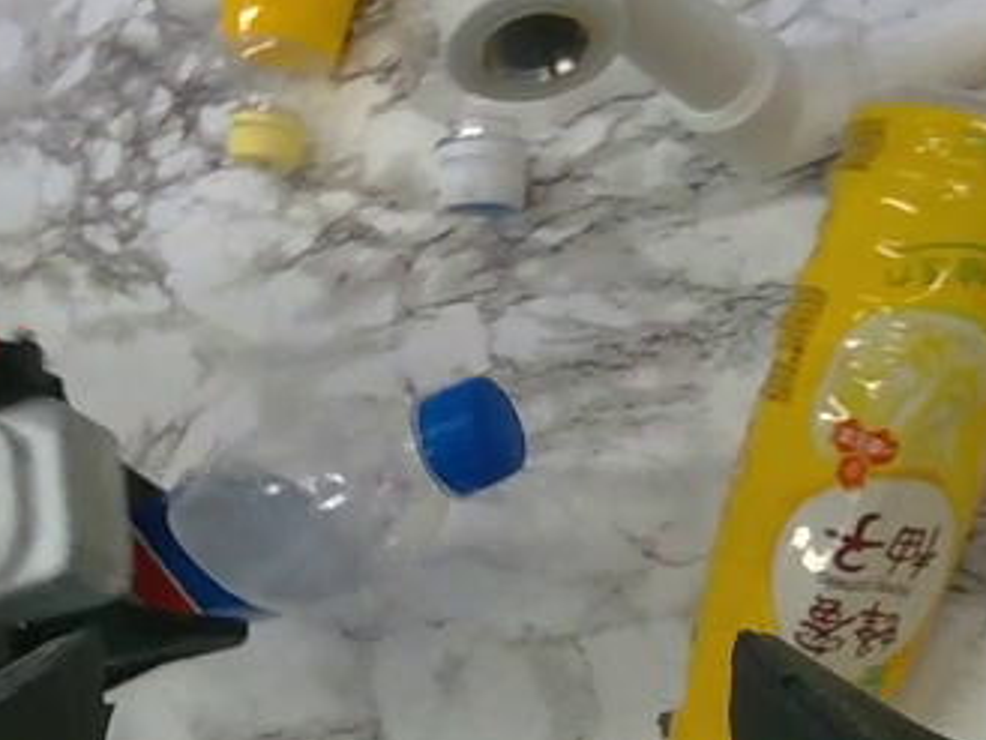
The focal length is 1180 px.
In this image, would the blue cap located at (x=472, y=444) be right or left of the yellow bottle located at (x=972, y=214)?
left
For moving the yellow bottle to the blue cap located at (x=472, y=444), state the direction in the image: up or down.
down
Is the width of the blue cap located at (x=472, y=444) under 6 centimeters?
yes
